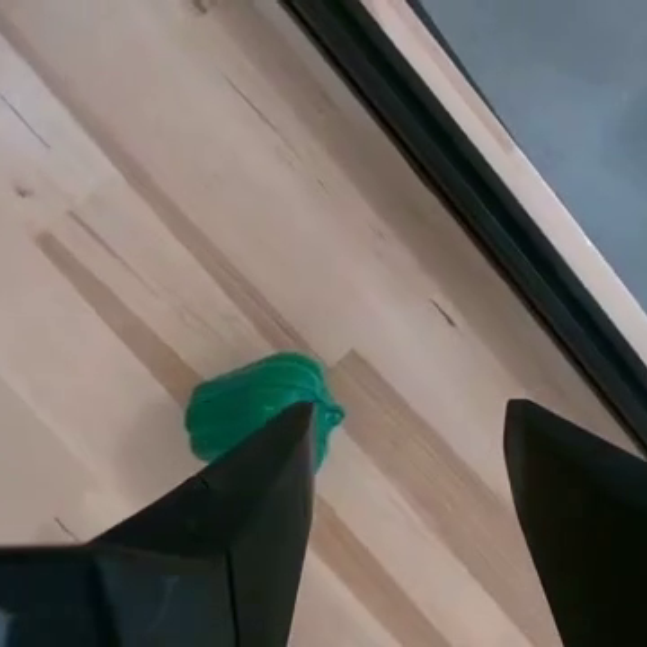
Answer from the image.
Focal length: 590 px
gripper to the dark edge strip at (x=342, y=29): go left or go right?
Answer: left
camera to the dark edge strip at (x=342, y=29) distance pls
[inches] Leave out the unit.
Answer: 9.4
